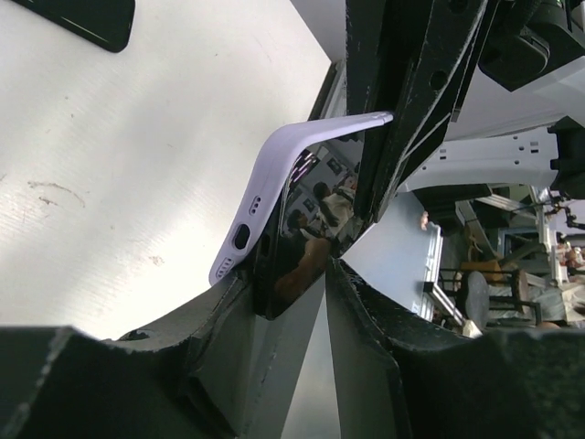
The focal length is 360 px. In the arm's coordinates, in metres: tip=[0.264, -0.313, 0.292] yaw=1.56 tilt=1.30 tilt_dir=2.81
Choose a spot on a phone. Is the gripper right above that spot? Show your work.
Phone: at (102, 22)
Where the gripper would land: (293, 266)
Error right in the image ~ -0.027 m
Error up in the image ~ 0.266 m
Image right, in the arm's axes = (cos(yaw), sin(yaw)) = (cos(1.56), sin(1.56)) = (0.011, 1.000)
Image up, in the arm's axes = (-sin(yaw), cos(yaw)) = (-1.000, 0.011)
Move = error right * image right + error up * image up = -0.027 * (0.011, 1.000) + 0.266 * (-1.000, 0.011) = (-0.266, -0.024) m
Goal = tip + move = (0.264, -0.313) + (-0.266, -0.024) = (-0.002, -0.337) m
Length of the move = sqrt((-0.266)**2 + (-0.024)**2) = 0.267 m
Lined up (within 0.02 m)? 0.267 >= 0.02, so no
